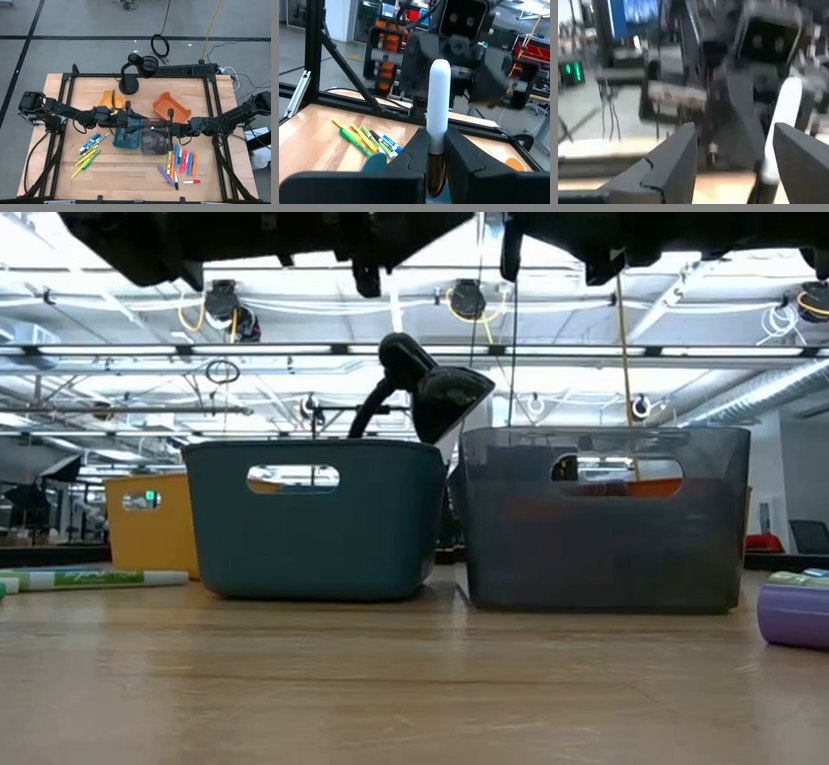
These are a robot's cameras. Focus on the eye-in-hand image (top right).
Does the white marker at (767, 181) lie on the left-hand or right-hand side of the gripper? The answer is right.
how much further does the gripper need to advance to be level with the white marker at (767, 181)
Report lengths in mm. Roughly 12 millimeters.
